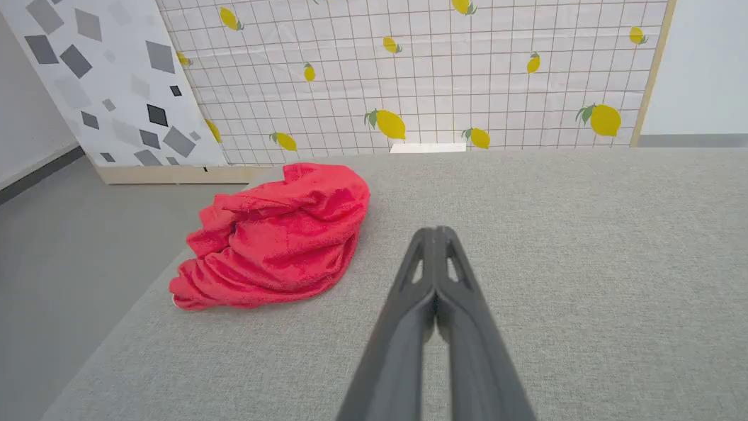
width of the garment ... 103mm.
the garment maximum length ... 162mm.
